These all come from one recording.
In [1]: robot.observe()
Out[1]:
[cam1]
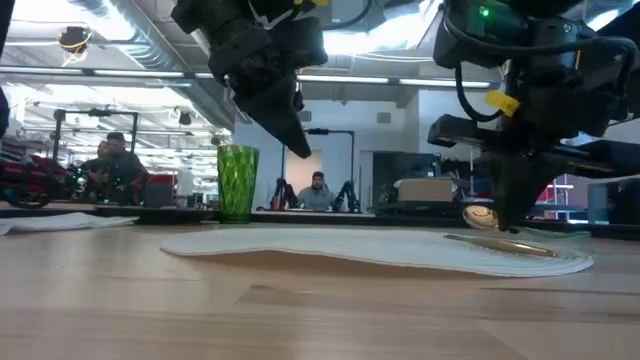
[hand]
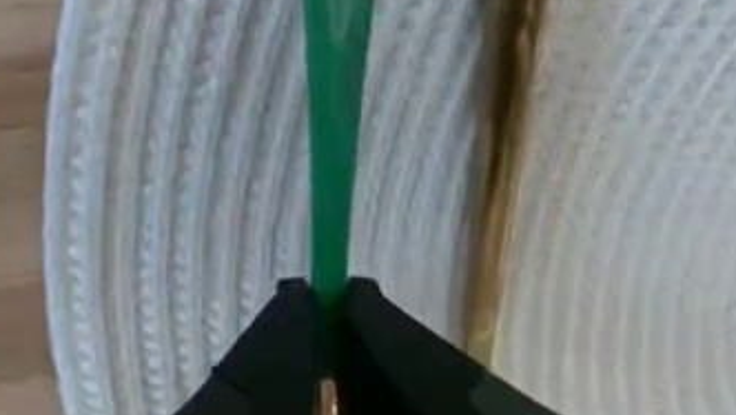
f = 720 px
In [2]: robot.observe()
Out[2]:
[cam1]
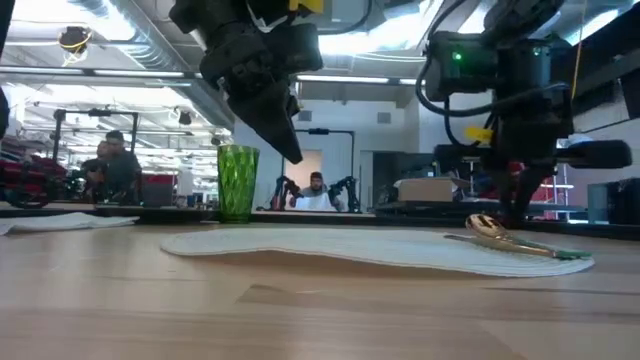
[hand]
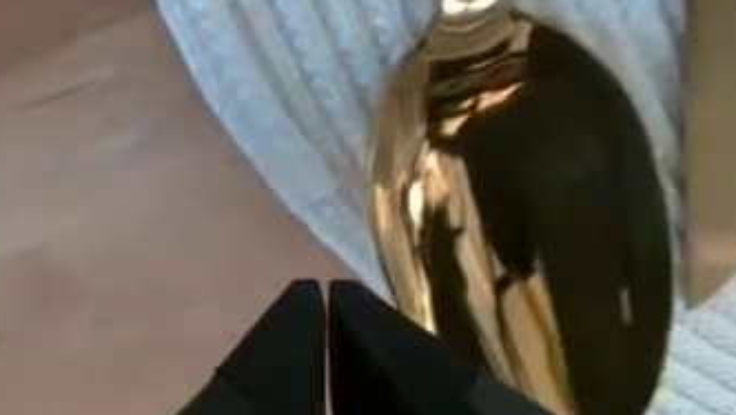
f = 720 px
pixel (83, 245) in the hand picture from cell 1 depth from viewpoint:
108 mm
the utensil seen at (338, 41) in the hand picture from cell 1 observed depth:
104 mm
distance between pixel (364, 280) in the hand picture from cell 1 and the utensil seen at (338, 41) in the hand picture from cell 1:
35 mm
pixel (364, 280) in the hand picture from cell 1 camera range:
105 mm
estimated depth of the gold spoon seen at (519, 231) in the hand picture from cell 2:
119 mm
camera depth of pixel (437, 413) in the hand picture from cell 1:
68 mm
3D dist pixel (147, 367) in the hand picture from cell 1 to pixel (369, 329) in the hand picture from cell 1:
52 mm
